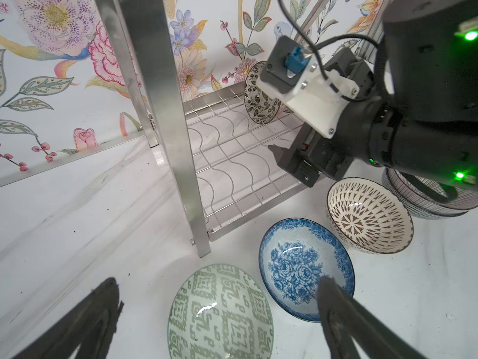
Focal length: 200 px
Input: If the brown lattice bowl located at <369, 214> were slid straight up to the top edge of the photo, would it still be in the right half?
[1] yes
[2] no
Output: [1] yes
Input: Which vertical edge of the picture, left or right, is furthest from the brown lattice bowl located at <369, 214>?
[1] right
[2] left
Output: [2] left
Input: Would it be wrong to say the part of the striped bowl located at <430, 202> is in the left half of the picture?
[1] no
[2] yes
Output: [2] yes
